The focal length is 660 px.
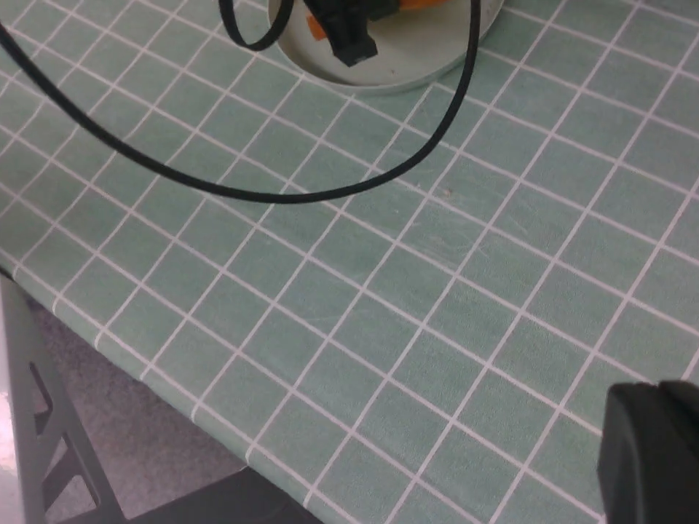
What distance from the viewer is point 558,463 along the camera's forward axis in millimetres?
363

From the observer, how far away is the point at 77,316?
489mm

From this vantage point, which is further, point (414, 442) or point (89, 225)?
point (89, 225)

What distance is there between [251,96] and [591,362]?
1.060 ft

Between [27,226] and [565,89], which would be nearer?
[565,89]

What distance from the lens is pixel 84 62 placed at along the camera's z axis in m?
0.590

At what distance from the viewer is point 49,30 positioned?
2.030 ft

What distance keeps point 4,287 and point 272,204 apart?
0.214 metres

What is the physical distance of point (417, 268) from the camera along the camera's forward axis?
16.99 inches

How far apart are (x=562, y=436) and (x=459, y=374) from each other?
2.70 inches

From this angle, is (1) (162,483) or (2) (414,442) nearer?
(2) (414,442)

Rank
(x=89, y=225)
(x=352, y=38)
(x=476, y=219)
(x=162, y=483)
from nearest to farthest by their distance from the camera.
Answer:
1. (x=352, y=38)
2. (x=476, y=219)
3. (x=89, y=225)
4. (x=162, y=483)

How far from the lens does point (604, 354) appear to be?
0.379 m

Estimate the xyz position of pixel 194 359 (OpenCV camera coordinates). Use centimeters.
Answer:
(-10.4, 6.6, 45.0)

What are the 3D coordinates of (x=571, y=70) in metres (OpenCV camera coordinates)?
(0.155, -0.134, 0.457)

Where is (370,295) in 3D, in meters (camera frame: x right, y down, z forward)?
(0.014, 0.022, 0.434)

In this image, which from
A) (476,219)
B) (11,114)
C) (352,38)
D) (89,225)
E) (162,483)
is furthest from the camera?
(162,483)

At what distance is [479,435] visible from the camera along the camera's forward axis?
1.249ft

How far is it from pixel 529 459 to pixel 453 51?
11.58 inches

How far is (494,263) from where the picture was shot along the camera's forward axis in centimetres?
41.8

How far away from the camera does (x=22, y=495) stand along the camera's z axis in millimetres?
460

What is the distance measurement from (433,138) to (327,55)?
119 millimetres

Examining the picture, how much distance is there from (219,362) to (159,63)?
0.271 m
